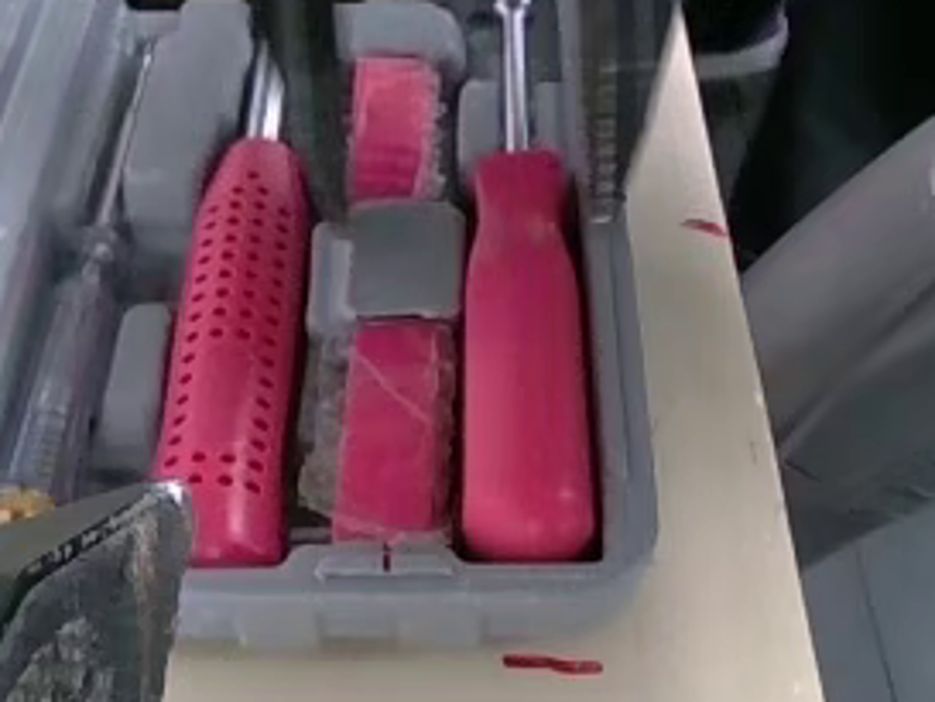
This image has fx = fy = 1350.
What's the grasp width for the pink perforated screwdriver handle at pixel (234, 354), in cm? Approximately 2.1 centimeters.
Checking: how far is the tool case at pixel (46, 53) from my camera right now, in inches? Approximately 10.9 inches.
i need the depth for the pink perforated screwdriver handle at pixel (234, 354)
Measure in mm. Approximately 229 millimeters.
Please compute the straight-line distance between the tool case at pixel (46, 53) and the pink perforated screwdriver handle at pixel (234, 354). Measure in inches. Approximately 3.7 inches.
